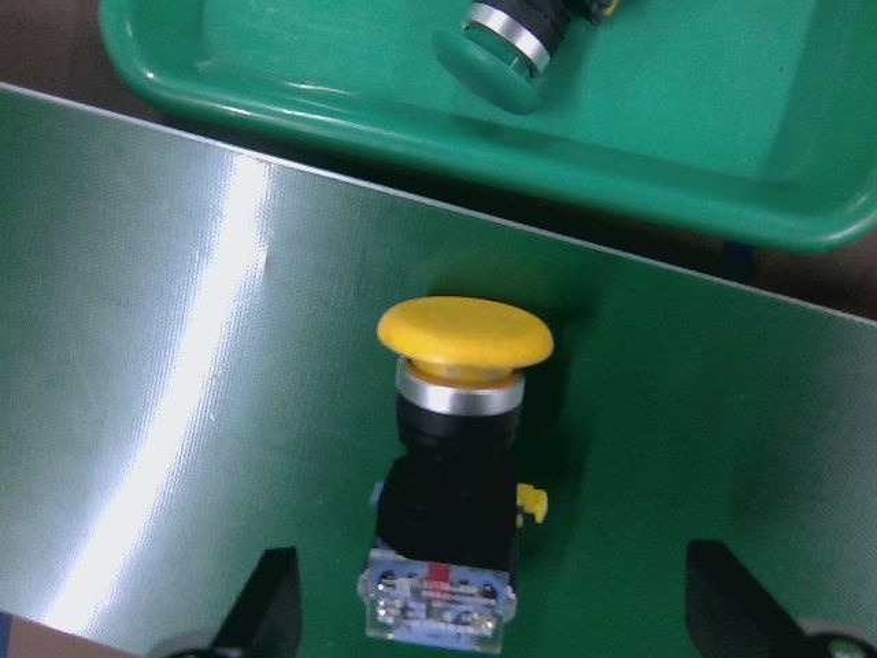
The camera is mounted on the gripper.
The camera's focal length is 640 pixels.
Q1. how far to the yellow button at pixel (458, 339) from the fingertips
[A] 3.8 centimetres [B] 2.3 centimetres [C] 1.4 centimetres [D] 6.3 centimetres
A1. D

